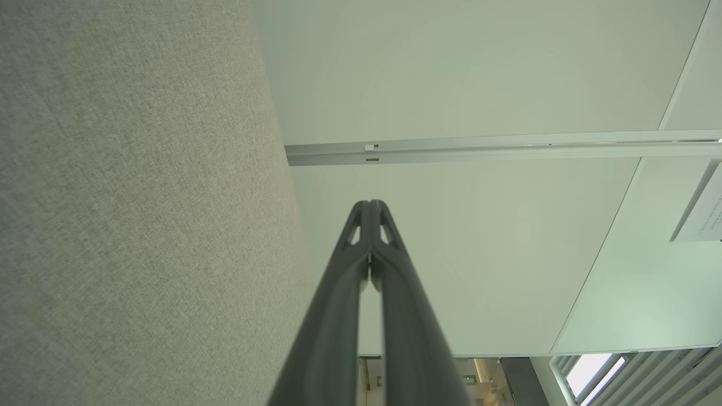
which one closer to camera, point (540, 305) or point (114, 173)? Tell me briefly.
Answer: Going with point (114, 173).
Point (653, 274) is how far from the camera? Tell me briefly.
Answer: 86.6 cm or so.
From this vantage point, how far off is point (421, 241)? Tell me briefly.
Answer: Roughly 85.8 cm.
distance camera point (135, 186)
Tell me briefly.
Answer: About 15.7 cm from the camera.
